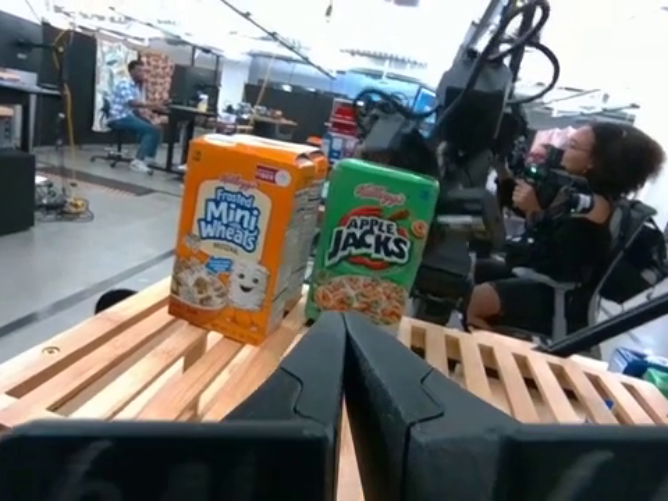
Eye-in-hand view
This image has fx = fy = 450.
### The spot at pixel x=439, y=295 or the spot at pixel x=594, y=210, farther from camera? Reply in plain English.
That's the spot at pixel x=594, y=210.

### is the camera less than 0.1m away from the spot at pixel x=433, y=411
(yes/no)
yes

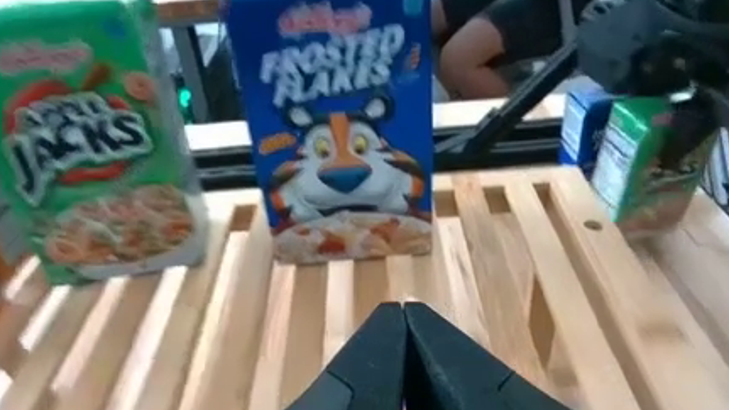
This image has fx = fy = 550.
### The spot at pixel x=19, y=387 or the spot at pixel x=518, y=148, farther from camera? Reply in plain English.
That's the spot at pixel x=518, y=148.

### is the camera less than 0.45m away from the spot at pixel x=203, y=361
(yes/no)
yes

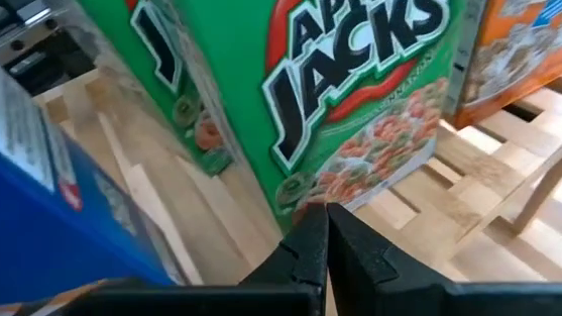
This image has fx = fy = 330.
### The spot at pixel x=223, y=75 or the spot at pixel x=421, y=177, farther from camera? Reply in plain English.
That's the spot at pixel x=421, y=177.

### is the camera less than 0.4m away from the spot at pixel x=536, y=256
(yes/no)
yes

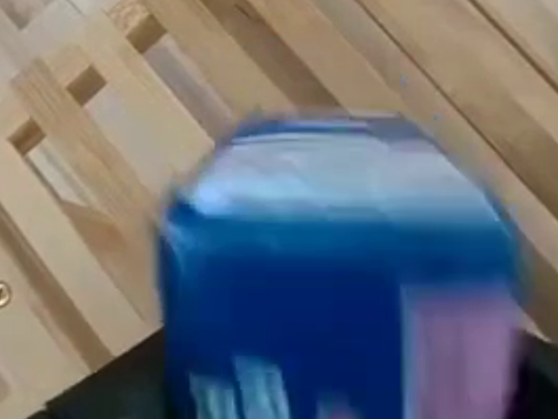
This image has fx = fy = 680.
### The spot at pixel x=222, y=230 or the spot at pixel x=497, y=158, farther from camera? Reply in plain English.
That's the spot at pixel x=497, y=158.

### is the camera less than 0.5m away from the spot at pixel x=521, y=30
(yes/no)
yes

